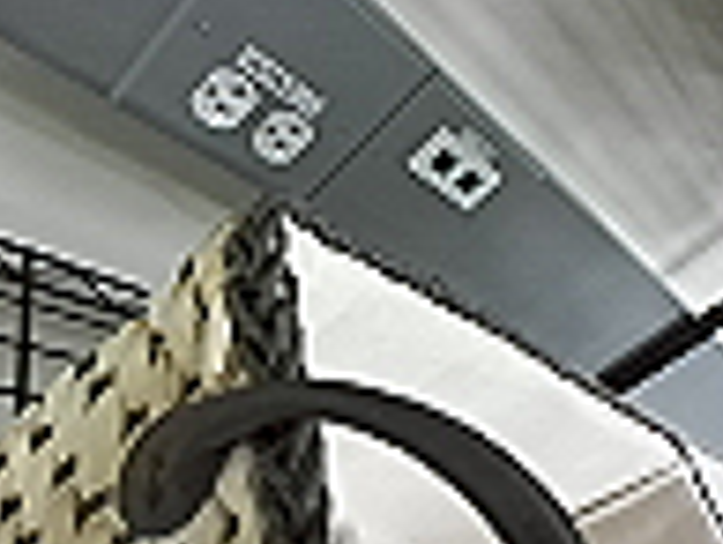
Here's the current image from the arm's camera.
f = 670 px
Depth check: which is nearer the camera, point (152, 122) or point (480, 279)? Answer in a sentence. Of point (480, 279) and point (152, 122), the one nearer the lens is point (152, 122).
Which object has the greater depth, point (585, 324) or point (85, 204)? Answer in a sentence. Of the two, point (585, 324) and point (85, 204), the farther is point (585, 324).
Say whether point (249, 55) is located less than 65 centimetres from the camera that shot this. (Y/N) Y
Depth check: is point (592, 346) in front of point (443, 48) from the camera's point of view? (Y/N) N
